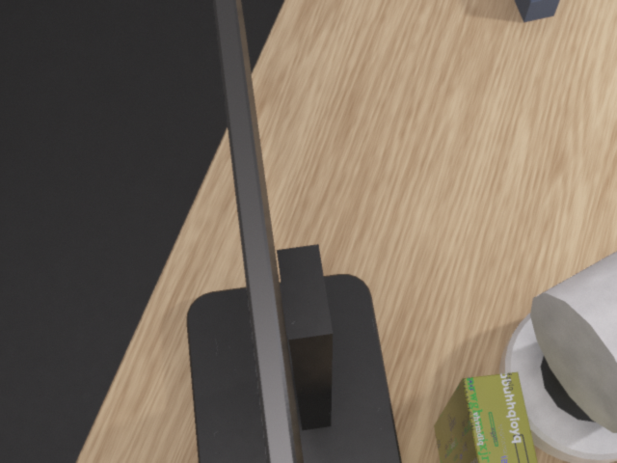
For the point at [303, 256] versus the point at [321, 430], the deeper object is the point at [321, 430].
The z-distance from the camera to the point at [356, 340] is 75cm.
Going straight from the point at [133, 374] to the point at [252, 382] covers 11cm.
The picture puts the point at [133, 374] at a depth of 75cm.
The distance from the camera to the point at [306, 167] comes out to 83cm.
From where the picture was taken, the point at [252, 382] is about 73cm away.
